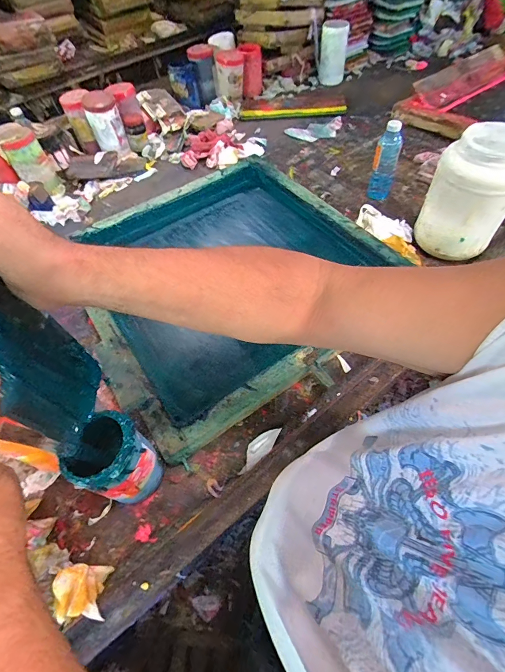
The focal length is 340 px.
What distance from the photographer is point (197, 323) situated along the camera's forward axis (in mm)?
333

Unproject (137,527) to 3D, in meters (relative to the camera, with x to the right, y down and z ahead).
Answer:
(-0.181, 0.301, 0.537)

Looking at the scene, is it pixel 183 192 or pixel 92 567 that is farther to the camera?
pixel 183 192

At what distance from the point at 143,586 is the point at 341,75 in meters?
1.719

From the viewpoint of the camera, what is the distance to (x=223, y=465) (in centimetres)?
58.6

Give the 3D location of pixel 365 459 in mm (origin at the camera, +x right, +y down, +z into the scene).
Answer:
(109, 120, 332)

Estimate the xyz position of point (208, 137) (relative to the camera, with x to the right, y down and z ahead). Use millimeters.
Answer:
(-144, -650, 1118)

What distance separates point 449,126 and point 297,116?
19.46 inches

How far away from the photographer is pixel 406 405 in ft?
0.999

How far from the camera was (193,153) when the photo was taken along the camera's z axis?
1066 mm

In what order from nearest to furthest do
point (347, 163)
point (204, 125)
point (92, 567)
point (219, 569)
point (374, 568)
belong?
1. point (374, 568)
2. point (92, 567)
3. point (347, 163)
4. point (204, 125)
5. point (219, 569)

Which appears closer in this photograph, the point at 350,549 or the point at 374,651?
the point at 374,651

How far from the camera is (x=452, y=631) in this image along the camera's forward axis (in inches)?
8.07

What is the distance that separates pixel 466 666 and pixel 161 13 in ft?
8.196

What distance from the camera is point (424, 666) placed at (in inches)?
8.19

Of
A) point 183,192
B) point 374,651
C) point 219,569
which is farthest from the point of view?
point 219,569

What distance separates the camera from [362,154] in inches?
42.86

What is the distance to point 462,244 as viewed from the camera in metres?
0.771

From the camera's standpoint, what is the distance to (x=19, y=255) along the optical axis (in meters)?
0.251

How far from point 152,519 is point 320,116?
1.327 m

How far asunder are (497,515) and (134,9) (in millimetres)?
2217

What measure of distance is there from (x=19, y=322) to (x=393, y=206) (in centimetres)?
96.2

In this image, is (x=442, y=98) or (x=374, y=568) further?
(x=442, y=98)
